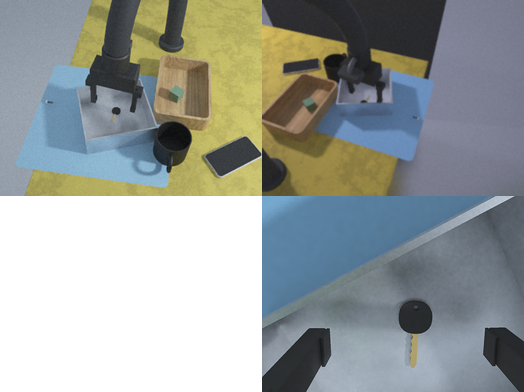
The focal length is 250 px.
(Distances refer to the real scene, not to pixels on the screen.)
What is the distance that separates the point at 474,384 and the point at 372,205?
0.16 meters

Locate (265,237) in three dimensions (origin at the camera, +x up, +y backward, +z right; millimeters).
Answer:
(43, -189, -96)

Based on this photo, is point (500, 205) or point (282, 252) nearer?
point (500, 205)

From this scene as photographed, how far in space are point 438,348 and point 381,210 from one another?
11.5 cm

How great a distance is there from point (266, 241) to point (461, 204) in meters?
0.15

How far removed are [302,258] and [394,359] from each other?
4.22 inches

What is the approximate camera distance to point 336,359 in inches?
8.10

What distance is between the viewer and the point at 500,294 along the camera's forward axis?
191mm

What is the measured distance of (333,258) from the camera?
0.19m

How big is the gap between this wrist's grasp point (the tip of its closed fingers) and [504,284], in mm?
88

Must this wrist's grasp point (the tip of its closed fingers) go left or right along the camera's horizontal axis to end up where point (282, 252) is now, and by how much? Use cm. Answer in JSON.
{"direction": "left", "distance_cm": 9.3}

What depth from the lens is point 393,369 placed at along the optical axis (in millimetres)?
206

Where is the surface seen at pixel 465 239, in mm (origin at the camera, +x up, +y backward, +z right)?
(40, -183, 53)

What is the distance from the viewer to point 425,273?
0.620 ft

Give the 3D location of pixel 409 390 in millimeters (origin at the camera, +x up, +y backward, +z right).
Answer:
(-81, -210, 14)

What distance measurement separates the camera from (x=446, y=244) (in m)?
0.18

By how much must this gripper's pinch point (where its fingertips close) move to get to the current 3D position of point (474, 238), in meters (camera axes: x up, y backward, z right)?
(0.071, -0.019, 0.050)

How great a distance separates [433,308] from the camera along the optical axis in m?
0.20

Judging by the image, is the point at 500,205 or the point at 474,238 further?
the point at 474,238

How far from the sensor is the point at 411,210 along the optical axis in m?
0.18

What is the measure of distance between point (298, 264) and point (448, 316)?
0.404 ft

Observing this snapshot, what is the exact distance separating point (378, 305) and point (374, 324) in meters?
0.02

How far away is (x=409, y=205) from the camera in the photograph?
7.16 inches
